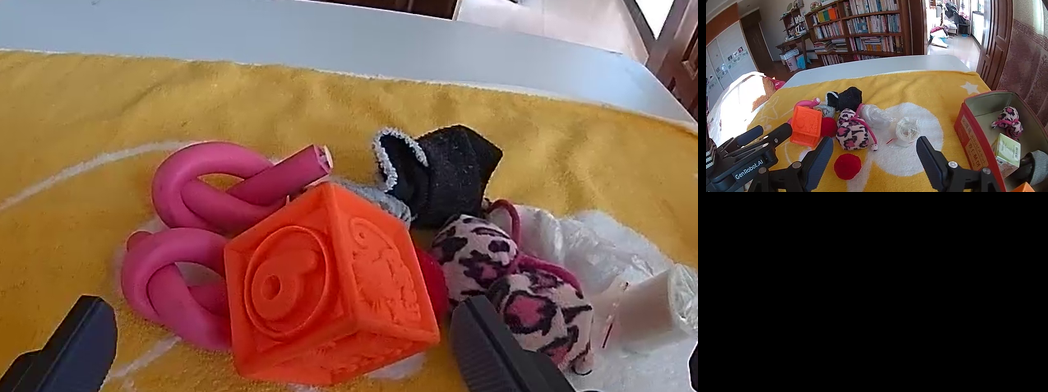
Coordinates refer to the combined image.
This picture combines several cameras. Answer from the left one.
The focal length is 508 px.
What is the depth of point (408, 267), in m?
0.185
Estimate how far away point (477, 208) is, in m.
0.248
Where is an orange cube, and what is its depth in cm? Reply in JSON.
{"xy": [330, 286], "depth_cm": 15.1}
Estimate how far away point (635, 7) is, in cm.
297.1
